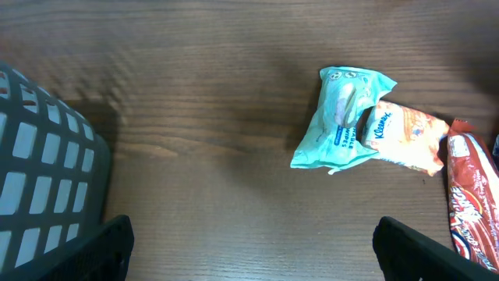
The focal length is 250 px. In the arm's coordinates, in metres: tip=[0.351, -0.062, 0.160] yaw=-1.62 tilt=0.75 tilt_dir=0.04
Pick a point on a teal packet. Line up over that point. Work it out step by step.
Teal packet: at (354, 89)
Spot straight below the gripper: (261, 222)
Offset right in the picture ~ 0.089 m
Offset up in the picture ~ 0.123 m
Picture right, in the arm's axes = (cos(yaw), sin(yaw)) = (cos(-1.62), sin(-1.62)) = (-0.049, -0.999)
Picture up, in the arm's axes = (-sin(yaw), cos(yaw)) = (0.999, -0.049)
Move = offset right * picture right + offset up * picture up = 0.089 * (-0.049, -0.999) + 0.123 * (0.999, -0.049) = (0.119, -0.095) m
New position = tip + move = (0.351, -0.062) + (0.119, -0.095) = (0.470, -0.157) m
Distance to move = sqrt(0.119**2 + (-0.095)**2) = 0.152 m
Lined up before moving (within 0.02 m)? 0.152 >= 0.02, so no
